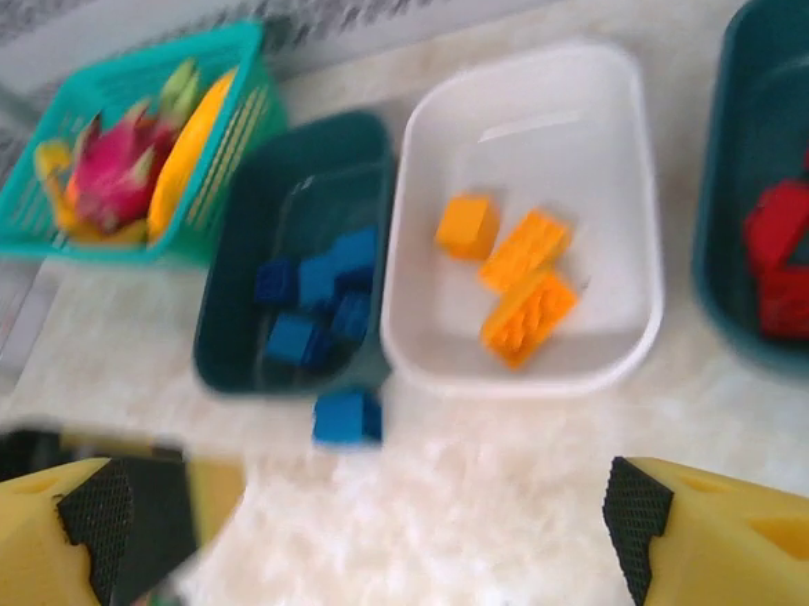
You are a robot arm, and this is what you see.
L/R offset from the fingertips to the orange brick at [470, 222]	right by 7.4 cm
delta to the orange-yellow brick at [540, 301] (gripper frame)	right by 11.1 cm / down by 9.1 cm / forward by 23.9 cm
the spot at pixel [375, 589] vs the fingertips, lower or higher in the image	lower
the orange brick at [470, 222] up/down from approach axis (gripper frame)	down by 6.0 cm
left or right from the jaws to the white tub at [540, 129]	right
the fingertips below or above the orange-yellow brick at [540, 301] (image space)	below
